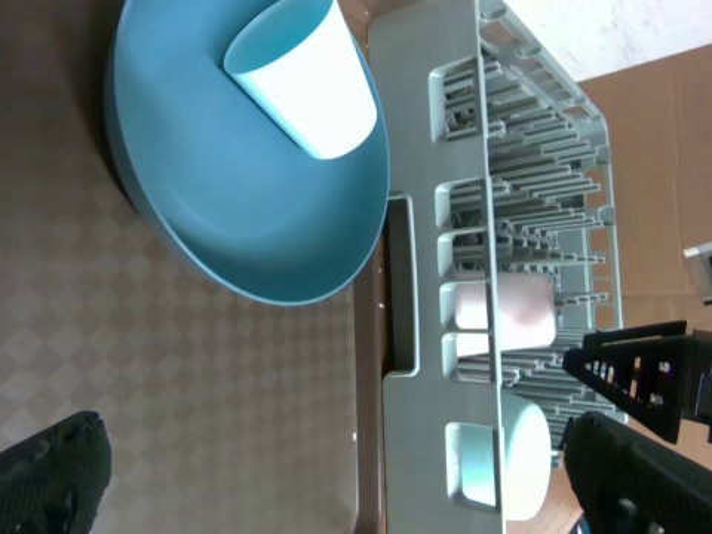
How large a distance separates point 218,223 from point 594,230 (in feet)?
2.22

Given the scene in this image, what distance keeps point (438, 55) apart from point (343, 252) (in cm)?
19.3

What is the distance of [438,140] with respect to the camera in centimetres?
39.3

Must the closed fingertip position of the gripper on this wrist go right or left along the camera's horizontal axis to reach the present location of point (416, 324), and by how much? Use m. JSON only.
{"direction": "right", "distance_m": 0.054}

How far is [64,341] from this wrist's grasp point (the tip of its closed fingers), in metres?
0.18

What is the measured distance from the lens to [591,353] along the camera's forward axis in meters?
0.34

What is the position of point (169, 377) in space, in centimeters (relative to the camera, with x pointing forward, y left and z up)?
(25.9, 10.2, -6.1)

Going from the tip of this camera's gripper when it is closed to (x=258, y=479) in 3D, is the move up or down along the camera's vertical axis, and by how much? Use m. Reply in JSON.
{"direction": "down", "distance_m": 0.101}

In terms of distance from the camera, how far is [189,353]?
26.9 centimetres

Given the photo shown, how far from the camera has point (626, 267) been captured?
883 mm

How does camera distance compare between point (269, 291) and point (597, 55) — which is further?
point (597, 55)

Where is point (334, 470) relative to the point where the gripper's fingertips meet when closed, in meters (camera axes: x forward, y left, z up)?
(0.265, 0.011, -0.119)

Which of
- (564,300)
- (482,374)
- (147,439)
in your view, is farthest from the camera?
(564,300)

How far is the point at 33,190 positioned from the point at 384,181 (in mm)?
214

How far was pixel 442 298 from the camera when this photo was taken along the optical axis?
386mm

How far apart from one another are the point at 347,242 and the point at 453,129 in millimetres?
143

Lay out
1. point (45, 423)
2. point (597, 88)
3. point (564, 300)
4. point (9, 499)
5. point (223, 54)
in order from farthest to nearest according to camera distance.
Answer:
1. point (597, 88)
2. point (564, 300)
3. point (223, 54)
4. point (45, 423)
5. point (9, 499)

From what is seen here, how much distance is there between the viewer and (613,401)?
0.33 meters

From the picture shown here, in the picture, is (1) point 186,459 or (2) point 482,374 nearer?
(1) point 186,459

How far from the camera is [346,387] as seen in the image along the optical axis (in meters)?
0.38

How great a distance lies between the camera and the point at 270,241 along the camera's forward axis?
31.6 cm

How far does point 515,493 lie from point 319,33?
0.37 m

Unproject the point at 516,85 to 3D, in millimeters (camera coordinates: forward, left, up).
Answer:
(544, -179, 203)

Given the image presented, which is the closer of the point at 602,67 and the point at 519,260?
the point at 519,260

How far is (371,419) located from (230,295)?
0.547 feet

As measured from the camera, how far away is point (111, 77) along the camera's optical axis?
0.658 ft

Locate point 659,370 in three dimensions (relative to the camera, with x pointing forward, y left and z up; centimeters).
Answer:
(31.1, -19.2, -6.5)
